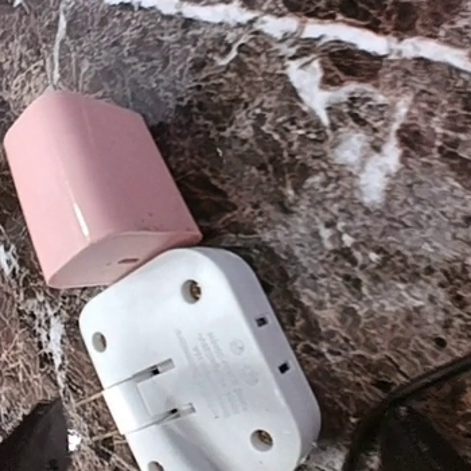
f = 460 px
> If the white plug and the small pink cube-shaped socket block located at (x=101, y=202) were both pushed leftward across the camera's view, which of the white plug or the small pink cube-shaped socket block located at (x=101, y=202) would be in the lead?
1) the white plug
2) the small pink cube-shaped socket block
2) the small pink cube-shaped socket block
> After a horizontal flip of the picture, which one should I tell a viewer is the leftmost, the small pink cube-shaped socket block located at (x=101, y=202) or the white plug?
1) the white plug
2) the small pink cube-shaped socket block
1) the white plug
